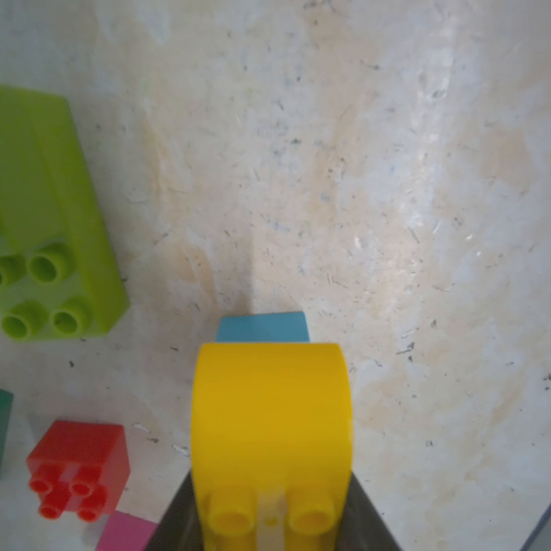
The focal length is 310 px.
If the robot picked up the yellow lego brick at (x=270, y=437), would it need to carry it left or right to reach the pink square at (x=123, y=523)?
left
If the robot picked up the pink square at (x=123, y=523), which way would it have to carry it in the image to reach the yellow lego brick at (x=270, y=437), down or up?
up
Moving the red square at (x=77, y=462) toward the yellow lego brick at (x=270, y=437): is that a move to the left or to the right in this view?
right
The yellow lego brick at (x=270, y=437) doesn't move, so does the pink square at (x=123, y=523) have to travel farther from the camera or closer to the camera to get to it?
closer
